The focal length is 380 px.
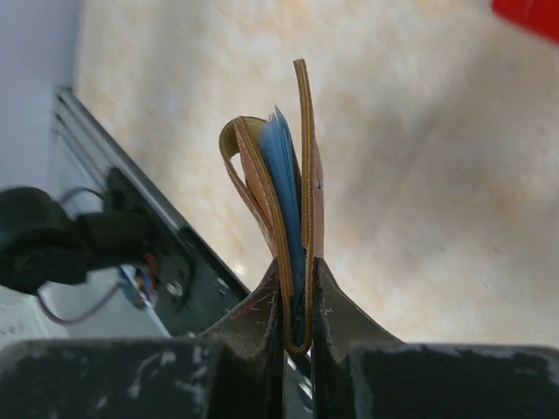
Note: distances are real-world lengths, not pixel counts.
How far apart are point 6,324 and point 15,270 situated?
0.463 metres

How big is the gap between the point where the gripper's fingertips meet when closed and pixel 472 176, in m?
0.105

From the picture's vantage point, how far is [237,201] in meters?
0.325

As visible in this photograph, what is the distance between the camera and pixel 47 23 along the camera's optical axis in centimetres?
54.1

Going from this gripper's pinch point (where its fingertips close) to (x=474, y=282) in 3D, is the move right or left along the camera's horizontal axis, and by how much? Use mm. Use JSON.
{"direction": "right", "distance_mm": 94}

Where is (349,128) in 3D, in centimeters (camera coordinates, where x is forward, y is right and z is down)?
(23.7, 4.5, -5.1)

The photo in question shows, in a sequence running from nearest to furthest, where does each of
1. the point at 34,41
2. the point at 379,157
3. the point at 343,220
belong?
the point at 379,157, the point at 343,220, the point at 34,41

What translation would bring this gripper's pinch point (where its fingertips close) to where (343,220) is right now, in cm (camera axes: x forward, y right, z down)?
(9.9, 3.3, -1.4)

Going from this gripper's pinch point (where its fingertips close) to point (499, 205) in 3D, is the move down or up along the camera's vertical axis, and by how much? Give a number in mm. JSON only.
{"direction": "up", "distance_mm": 23}

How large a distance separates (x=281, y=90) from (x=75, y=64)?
1.505 ft

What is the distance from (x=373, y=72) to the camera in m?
0.220

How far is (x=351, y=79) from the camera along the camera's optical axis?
0.762 ft

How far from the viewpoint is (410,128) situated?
208 mm

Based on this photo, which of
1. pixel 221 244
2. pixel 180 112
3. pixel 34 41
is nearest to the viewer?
pixel 221 244

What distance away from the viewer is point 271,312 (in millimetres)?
89

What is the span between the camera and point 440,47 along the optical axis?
19.1 centimetres

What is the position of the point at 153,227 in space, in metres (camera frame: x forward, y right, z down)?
(0.417, -0.134, 0.019)

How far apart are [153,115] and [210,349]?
0.411m

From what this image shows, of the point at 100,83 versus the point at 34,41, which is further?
the point at 34,41

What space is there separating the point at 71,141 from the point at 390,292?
0.537 metres

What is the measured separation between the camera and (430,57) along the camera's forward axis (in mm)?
195

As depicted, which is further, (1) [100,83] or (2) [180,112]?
(1) [100,83]

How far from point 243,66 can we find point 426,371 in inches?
11.90

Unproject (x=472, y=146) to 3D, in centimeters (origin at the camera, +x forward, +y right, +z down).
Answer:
(18.4, 9.9, -3.2)

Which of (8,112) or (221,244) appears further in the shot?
(8,112)

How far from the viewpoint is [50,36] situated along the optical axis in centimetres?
55.1

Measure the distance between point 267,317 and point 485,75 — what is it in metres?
0.165
